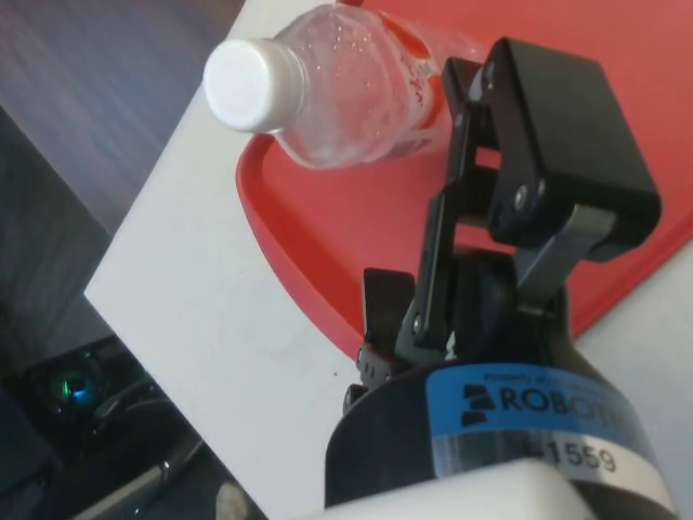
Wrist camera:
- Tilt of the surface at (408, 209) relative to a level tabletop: 4°
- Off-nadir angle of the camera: 32°
